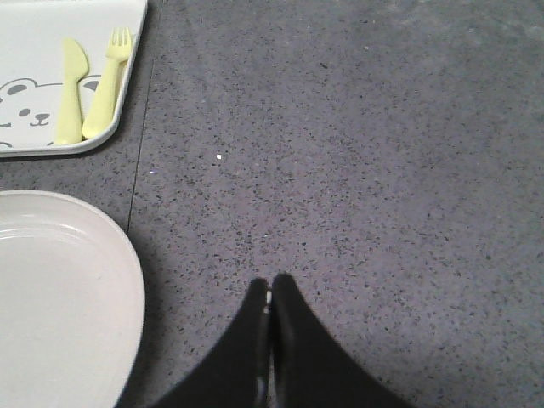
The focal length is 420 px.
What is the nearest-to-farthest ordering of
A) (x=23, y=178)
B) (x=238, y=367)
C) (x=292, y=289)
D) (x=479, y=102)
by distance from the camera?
1. (x=238, y=367)
2. (x=292, y=289)
3. (x=23, y=178)
4. (x=479, y=102)

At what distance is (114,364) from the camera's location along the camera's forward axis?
0.228 m

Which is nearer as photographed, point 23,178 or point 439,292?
point 439,292

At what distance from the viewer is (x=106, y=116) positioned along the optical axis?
35.8 centimetres

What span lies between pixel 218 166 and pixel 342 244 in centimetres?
11.8

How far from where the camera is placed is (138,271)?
0.243 m

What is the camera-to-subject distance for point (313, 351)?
0.076 metres

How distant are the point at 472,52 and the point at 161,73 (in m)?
0.315

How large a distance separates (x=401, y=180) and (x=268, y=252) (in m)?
0.121

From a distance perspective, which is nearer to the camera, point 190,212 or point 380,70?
point 190,212

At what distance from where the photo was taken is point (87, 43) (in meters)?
0.445

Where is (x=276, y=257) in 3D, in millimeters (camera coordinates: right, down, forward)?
(5, 43, 280)

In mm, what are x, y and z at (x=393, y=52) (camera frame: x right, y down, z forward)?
(129, -147, 436)

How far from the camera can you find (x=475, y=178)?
0.322 m

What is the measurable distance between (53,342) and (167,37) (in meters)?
0.334

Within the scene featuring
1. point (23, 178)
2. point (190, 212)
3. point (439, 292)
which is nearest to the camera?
point (439, 292)

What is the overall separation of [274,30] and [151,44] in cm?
13.4

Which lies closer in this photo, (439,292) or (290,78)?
(439,292)

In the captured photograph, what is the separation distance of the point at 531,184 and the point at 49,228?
1.144ft

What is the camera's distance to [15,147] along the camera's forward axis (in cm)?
33.0

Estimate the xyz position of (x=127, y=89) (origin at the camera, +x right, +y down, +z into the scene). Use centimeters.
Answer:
(-13.5, -9.9, 39.9)

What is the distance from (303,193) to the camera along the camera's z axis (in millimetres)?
315

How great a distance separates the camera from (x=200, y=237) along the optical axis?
11.47 inches
